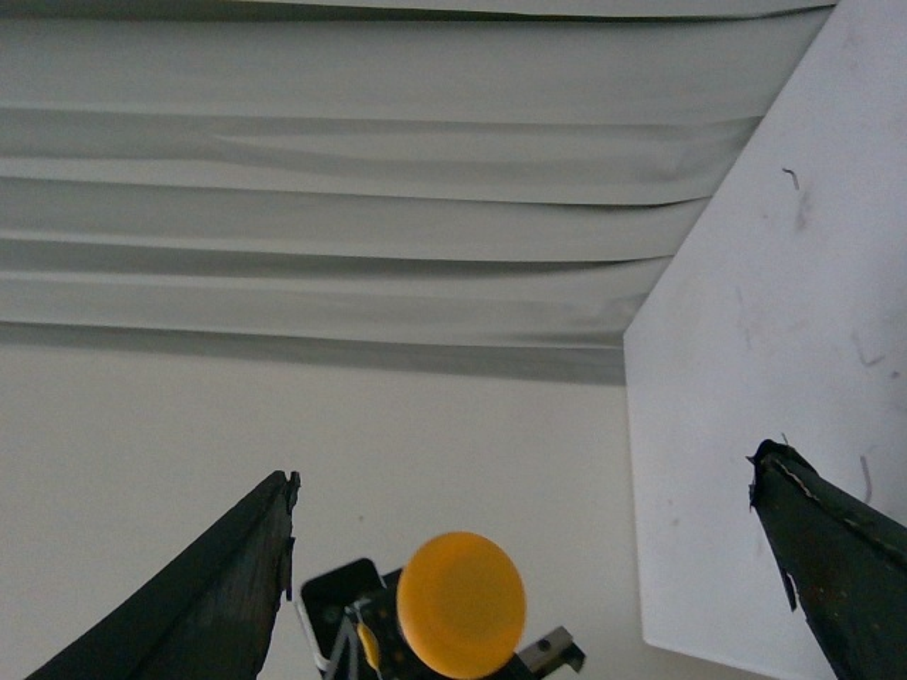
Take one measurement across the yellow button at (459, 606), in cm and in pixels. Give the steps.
True size ≈ 3.6 cm
Edges: (398, 606), (525, 606)
Size in pixels = 525 - 398 = 127 px
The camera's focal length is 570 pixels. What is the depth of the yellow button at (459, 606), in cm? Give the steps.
Depth = focal length * true size / size in pixels = 570 * 3.6 / 127 = 16.2 cm
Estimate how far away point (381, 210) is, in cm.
62.6
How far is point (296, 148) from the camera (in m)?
0.534
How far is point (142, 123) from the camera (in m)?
0.503
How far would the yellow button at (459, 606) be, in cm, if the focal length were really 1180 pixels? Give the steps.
Depth = focal length * true size / size in pixels = 1180 * 3.6 / 127 = 33.4 cm
